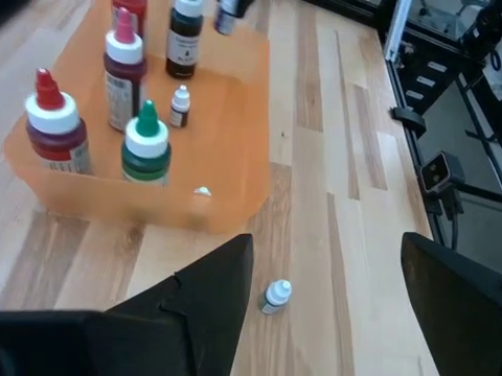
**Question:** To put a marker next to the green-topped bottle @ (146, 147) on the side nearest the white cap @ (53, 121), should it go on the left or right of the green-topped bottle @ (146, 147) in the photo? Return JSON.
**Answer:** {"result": "left"}

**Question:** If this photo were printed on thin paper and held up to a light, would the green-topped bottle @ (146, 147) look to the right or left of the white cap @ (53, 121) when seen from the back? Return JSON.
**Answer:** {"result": "left"}

